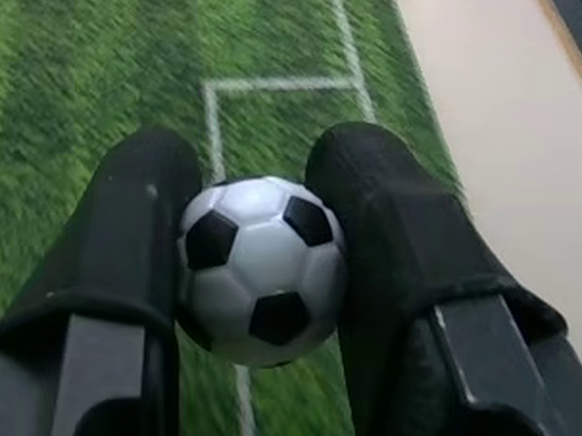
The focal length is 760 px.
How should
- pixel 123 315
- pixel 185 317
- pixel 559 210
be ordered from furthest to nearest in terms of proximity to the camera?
pixel 559 210 → pixel 185 317 → pixel 123 315

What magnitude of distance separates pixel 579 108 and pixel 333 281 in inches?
3.95

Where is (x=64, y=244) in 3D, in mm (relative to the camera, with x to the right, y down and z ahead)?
(-21, 3, 70)

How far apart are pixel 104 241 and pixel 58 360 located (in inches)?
0.48

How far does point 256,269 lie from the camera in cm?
8.0

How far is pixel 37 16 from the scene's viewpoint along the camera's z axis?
0.160m

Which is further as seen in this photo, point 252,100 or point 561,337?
point 252,100

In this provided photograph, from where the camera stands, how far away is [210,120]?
0.487 ft

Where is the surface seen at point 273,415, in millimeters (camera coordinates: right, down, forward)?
(-3, 29, 118)

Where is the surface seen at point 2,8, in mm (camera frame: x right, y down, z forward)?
(-64, -47, 160)

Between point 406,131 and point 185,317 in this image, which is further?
point 406,131

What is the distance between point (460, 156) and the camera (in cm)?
15.1

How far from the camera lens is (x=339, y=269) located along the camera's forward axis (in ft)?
0.273

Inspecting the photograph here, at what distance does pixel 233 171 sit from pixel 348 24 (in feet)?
0.161

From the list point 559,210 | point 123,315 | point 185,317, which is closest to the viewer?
point 123,315

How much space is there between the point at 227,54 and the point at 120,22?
26mm

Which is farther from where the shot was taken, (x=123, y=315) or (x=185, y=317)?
(x=185, y=317)

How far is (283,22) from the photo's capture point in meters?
0.166

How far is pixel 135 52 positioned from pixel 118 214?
0.302 ft

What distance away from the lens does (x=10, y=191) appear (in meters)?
0.135

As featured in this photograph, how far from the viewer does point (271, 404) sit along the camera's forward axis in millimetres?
119

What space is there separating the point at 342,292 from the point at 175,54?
0.090 meters

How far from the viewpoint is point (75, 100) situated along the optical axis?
0.485ft
